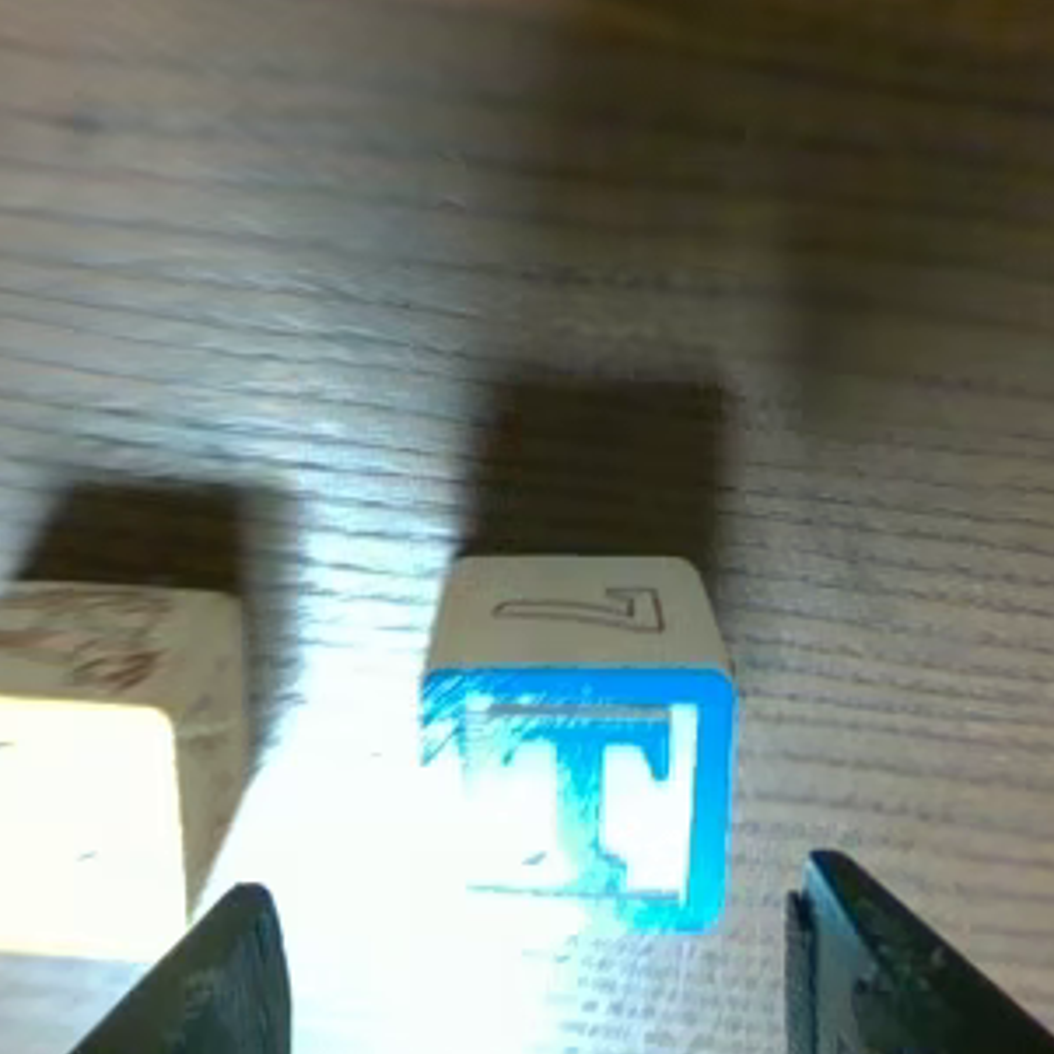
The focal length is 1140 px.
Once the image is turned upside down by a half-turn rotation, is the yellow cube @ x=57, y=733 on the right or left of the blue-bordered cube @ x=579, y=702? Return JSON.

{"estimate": "right"}

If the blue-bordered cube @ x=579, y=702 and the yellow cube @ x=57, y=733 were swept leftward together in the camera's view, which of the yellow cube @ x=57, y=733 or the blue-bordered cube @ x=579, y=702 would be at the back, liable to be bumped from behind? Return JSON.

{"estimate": "the blue-bordered cube"}

